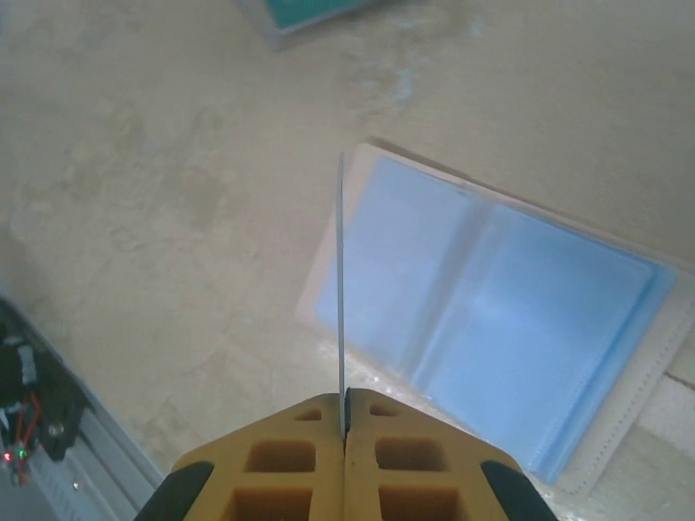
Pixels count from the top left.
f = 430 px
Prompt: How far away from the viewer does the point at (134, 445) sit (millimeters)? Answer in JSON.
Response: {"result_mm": 334}

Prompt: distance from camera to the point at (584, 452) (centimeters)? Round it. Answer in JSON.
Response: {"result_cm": 17}

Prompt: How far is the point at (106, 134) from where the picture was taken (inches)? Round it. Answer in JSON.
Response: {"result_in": 15}

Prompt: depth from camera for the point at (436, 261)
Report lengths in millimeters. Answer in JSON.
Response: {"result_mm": 204}

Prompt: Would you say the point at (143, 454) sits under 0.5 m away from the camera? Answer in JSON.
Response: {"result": true}

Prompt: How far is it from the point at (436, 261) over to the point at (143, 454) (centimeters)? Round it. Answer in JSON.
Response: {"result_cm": 28}

